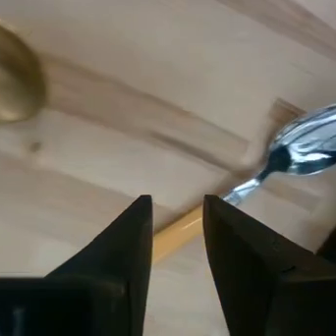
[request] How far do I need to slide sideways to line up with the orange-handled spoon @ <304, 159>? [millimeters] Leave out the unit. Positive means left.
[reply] -74
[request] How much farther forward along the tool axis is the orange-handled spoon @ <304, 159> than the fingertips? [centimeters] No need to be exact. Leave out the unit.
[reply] 7
